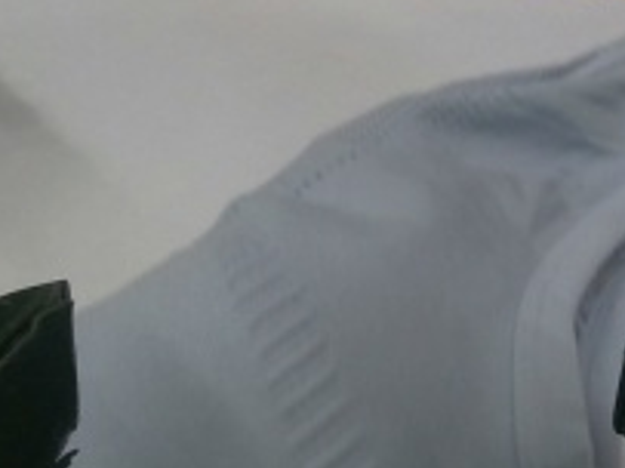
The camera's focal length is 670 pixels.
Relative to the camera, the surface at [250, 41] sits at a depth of 14.6in.
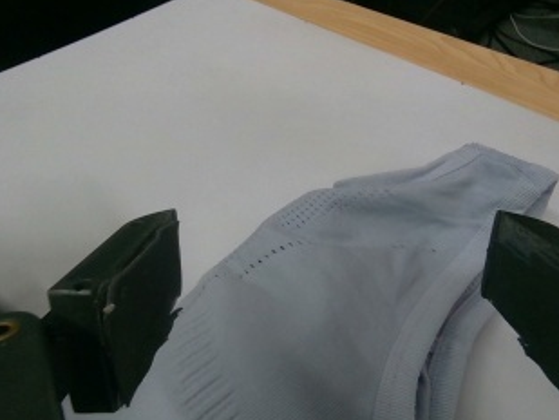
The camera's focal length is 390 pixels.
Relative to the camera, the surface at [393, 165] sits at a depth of 11.0in.
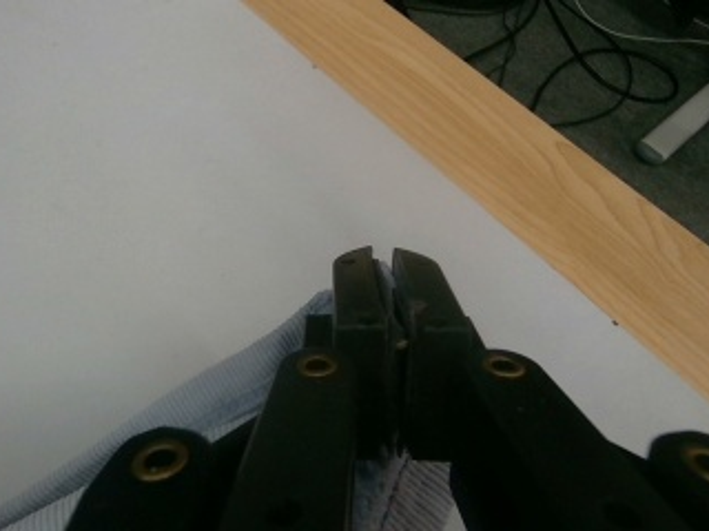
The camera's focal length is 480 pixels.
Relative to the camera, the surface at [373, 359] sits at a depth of 3.2in.
